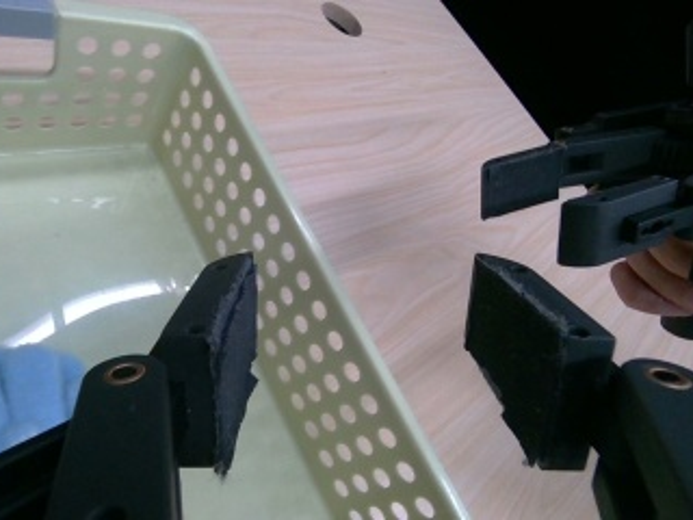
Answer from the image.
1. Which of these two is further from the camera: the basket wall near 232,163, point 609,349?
The basket wall near 232,163
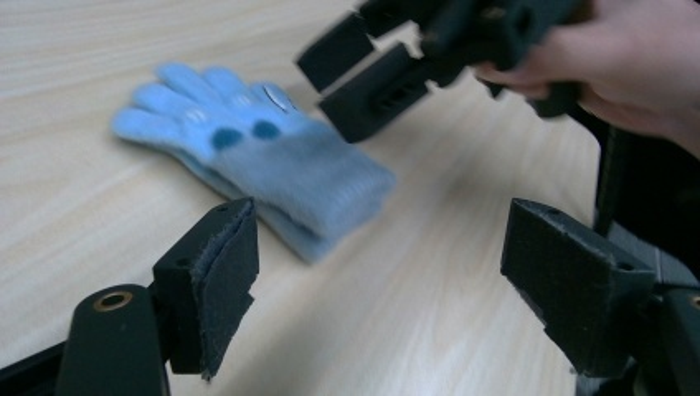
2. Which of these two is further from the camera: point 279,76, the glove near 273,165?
Point 279,76
